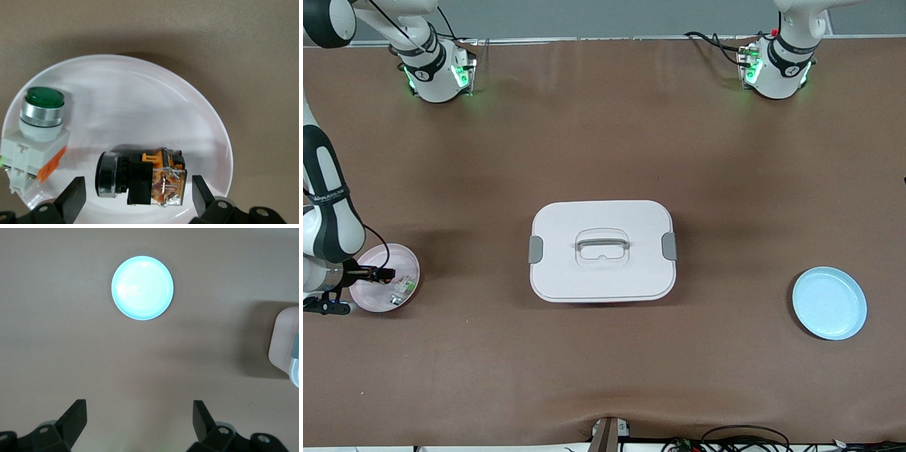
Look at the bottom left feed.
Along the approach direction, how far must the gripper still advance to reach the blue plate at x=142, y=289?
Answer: ~0.40 metres.
